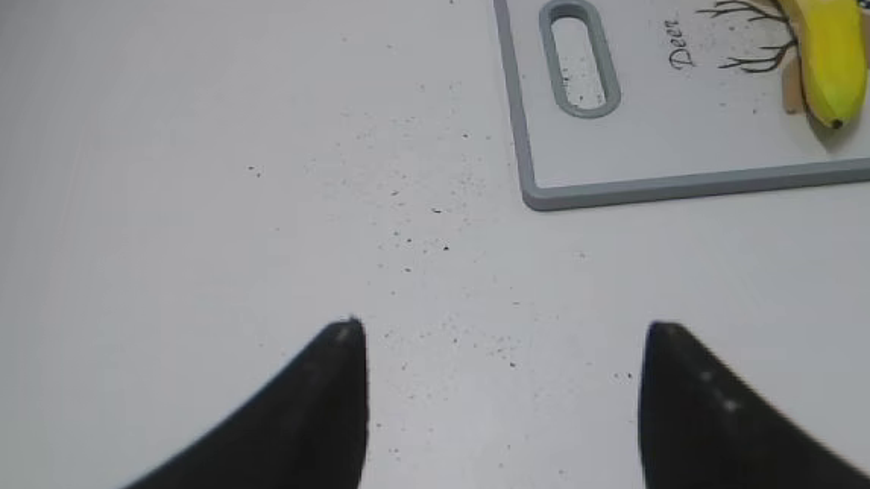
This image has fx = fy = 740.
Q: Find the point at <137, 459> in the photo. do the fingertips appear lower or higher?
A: The fingertips are higher in the photo.
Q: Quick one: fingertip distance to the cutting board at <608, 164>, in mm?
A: My estimate: 310 millimetres.
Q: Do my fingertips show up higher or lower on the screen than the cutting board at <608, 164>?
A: The fingertips are lower in the picture.
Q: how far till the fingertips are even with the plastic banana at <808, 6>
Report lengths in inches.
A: 14.1 inches ahead.
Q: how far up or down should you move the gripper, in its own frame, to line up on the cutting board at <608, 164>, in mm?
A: You'd move 67 millimetres down.
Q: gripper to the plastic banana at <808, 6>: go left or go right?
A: That's right.
